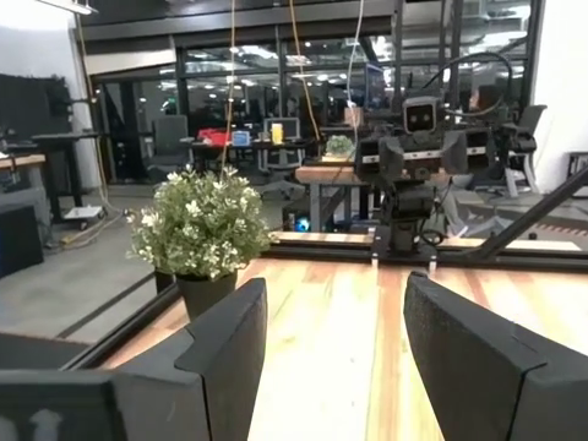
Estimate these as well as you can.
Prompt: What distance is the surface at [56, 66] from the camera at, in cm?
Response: Looking through the camera, the surface at [56, 66] is about 429.2 centimetres away.

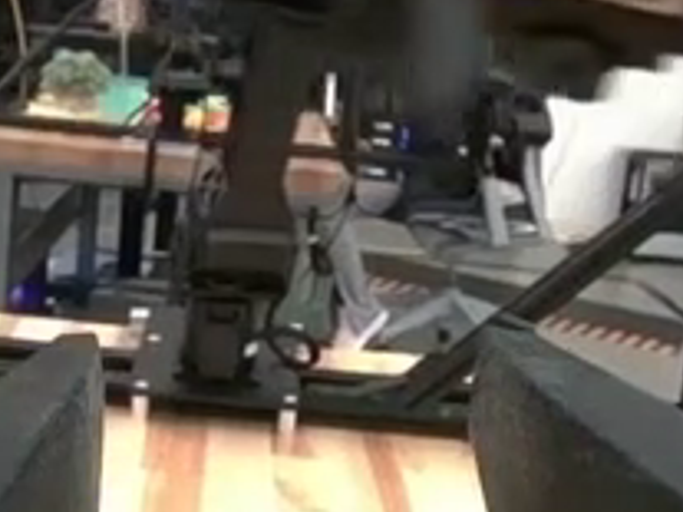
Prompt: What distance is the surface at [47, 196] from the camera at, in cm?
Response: Looking through the camera, the surface at [47, 196] is about 299.3 centimetres away.

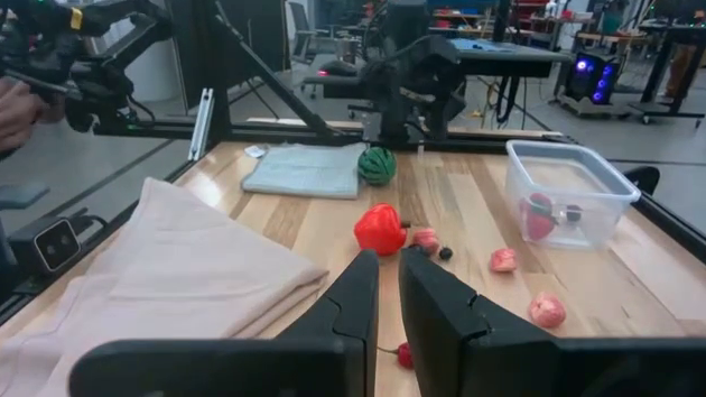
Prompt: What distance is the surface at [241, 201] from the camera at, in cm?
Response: Looking through the camera, the surface at [241, 201] is about 52.8 centimetres away.

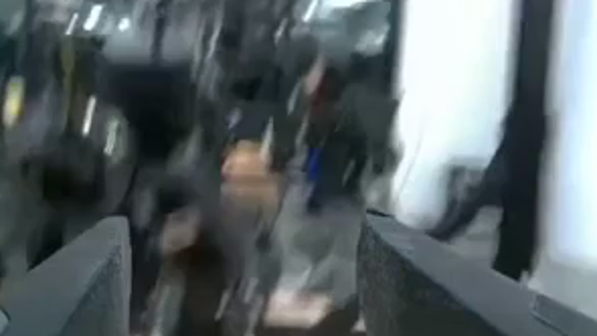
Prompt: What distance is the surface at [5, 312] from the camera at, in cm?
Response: Looking through the camera, the surface at [5, 312] is about 6.8 centimetres away.

